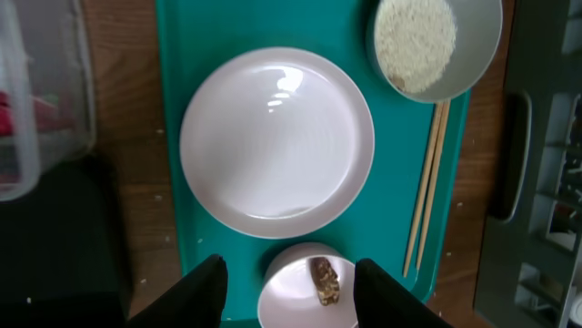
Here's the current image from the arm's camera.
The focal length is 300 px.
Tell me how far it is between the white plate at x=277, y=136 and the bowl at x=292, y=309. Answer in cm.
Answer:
20.3 centimeters
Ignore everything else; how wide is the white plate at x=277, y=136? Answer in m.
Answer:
0.183 meters
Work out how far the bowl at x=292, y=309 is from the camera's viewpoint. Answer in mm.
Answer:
343 millimeters
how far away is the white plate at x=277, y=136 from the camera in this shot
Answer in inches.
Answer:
11.6 inches
